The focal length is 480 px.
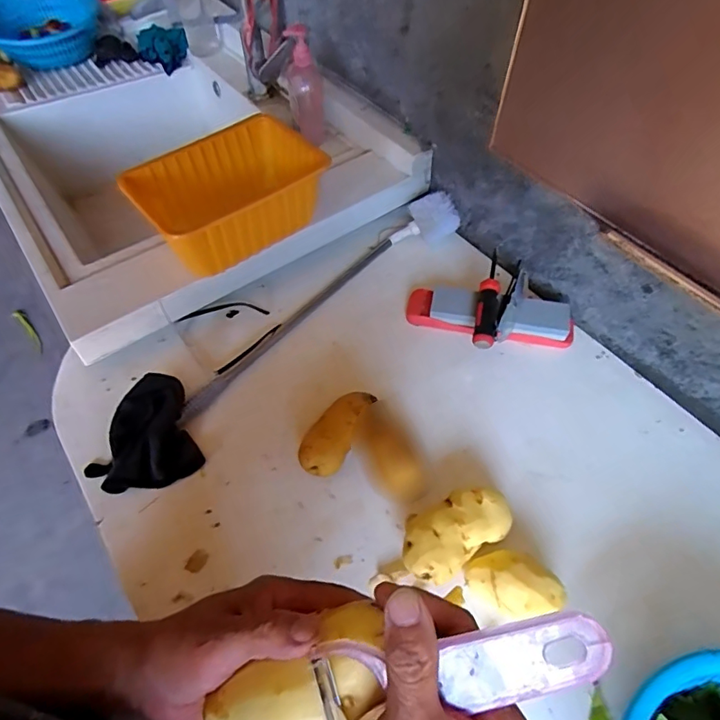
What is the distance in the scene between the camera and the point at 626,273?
62.4 cm

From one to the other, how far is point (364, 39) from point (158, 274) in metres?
0.51

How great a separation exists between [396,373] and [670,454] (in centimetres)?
36.9

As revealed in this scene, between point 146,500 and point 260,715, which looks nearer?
point 260,715

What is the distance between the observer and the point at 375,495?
590 millimetres

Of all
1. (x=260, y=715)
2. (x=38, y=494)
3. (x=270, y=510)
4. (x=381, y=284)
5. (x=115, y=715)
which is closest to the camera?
(x=260, y=715)

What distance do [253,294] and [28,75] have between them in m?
0.79

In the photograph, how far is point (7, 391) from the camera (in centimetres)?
162.9

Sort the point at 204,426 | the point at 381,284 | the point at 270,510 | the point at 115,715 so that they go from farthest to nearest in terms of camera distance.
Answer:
the point at 381,284
the point at 204,426
the point at 270,510
the point at 115,715

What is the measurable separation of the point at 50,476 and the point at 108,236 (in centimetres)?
77.4

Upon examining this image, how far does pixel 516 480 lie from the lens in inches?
23.95

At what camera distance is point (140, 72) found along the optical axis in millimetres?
1114

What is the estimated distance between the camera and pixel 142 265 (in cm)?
72.3

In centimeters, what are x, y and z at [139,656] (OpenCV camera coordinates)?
(-12.9, 17.4, 28.3)

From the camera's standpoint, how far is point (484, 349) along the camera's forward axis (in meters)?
0.67

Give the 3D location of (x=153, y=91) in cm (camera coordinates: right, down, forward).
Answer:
(-47.2, -61.4, 110.7)

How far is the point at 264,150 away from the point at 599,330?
1.854ft

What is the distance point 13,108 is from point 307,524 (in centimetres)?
107.0

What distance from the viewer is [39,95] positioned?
1.05 metres

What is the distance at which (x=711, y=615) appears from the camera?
0.52m

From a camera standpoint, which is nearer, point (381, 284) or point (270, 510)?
point (270, 510)

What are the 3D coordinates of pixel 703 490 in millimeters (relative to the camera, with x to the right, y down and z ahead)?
(424, 160, 597)

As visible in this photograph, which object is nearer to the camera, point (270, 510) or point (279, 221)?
point (270, 510)
